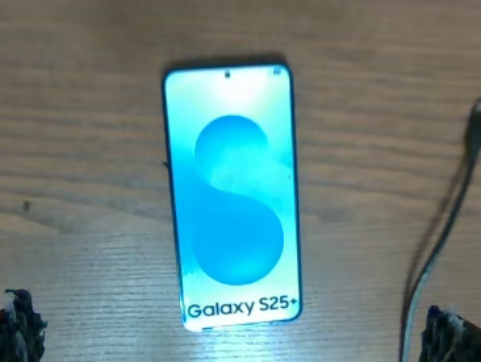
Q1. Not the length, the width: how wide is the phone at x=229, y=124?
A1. Approx. 74 millimetres

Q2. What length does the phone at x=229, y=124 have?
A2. Approx. 156 millimetres

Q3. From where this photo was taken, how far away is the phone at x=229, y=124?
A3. Approx. 245 millimetres

